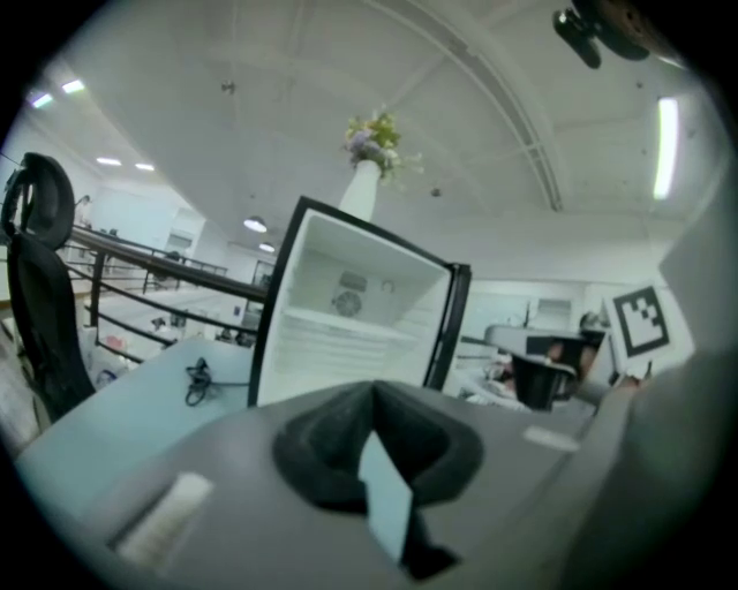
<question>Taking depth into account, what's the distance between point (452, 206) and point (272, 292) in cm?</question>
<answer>359.6</answer>
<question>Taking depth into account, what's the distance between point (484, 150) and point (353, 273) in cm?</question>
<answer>278.0</answer>
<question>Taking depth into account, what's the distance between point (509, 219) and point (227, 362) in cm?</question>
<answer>425.3</answer>
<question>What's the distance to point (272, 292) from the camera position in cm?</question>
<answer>27.3</answer>
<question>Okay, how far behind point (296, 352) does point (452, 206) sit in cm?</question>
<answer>243.8</answer>
